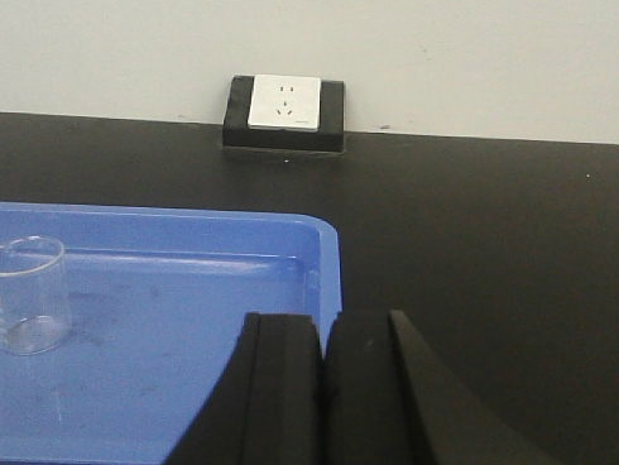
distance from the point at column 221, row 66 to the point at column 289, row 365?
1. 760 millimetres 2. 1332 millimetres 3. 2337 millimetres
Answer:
1
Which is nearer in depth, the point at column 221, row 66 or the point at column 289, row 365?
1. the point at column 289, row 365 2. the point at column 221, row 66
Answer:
1
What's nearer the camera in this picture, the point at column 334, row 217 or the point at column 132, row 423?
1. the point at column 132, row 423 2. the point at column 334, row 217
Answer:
1
